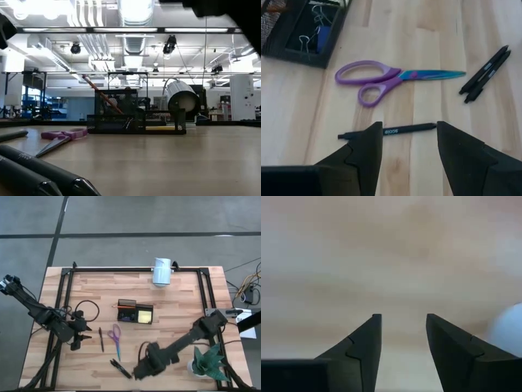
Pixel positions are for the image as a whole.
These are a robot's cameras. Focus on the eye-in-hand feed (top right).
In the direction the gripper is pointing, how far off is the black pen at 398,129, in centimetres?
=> Roughly 14.6 centimetres.
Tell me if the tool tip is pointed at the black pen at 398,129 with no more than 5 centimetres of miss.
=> No.
